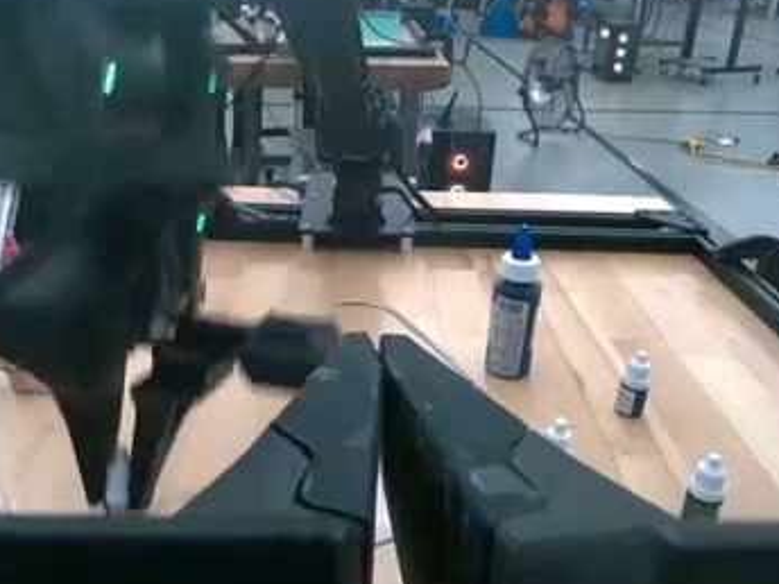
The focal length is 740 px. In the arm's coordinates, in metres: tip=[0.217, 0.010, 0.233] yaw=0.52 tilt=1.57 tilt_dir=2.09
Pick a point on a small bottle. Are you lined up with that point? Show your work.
Small bottle: pixel (519, 268)
Where the gripper would land, going straight down: below the picture
Offset right in the picture ≈ 0.143 m
Offset up in the picture ≈ 0.397 m
Picture right, in the arm's axes = (cos(yaw), sin(yaw)) = (cos(0.52), sin(0.52)) = (0.868, 0.497)
Picture up, in the arm's axes = (-sin(yaw), cos(yaw)) = (-0.497, 0.868)
Move = offset right × picture right + offset up × picture up = 0.143 × (0.868, 0.497) + 0.397 × (-0.497, 0.868) = (-0.073, 0.416) m
New position = tip + move = (0.217, 0.010) + (-0.073, 0.416) = (0.144, 0.426) m
Length of the move = √((-0.073)² + 0.416²) = 0.422 m
Lined up (within 0.02 m)? 0.422 ≥ 0.02, so no
